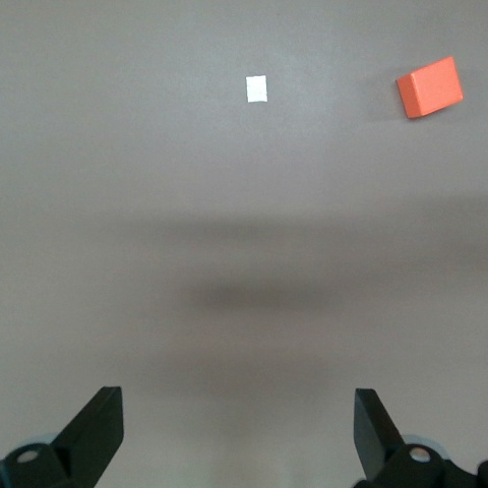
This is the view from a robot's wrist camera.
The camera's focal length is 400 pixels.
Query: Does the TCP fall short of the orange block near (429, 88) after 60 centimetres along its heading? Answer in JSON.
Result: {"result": false}
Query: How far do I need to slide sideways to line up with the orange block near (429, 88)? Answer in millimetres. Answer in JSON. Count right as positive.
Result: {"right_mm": 194}
